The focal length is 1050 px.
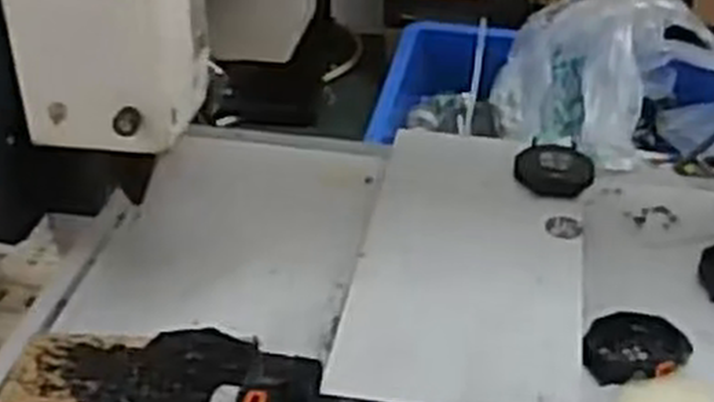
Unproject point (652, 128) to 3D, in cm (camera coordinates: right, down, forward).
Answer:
(27.3, -6.7, 96.4)

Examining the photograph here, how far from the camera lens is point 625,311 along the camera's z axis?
22.06 inches

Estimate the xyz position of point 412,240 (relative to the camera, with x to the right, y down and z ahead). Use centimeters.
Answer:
(3.0, 2.1, 57.4)

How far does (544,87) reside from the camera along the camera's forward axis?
36.26 inches

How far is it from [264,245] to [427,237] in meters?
0.102

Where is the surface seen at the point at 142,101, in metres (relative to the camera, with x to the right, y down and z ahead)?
(-0.077, -0.036, 0.378)

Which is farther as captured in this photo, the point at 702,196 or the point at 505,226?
the point at 702,196

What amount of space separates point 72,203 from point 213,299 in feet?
0.389

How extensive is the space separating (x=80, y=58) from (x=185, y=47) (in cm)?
4.0

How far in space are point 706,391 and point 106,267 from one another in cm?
32.9

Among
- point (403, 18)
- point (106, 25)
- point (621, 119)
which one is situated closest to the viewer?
point (106, 25)

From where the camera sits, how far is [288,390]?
39.2 cm

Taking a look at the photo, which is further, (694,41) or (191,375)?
(694,41)

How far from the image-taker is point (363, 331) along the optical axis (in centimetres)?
51.3

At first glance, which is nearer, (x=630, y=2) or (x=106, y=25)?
(x=106, y=25)

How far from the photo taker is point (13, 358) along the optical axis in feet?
1.727

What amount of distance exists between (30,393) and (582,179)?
33.6 centimetres

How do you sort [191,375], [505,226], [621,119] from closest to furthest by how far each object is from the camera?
1. [191,375]
2. [505,226]
3. [621,119]

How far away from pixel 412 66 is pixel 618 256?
0.404 m

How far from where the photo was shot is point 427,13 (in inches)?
40.72

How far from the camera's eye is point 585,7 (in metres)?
0.956

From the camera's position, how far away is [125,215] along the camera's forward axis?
25.37 inches

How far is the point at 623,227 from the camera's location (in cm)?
63.2
